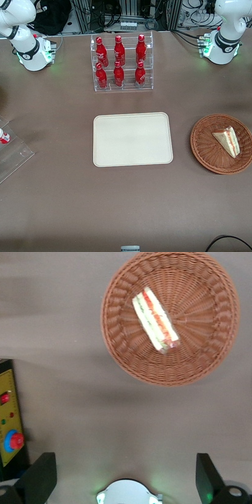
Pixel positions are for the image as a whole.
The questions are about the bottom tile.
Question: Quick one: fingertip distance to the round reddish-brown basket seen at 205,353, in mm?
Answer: Roughly 436 millimetres.

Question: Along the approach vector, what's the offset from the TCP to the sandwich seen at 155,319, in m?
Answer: Roughly 0.327 metres.

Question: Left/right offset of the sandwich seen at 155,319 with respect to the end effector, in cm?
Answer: Right by 3.3 centimetres.

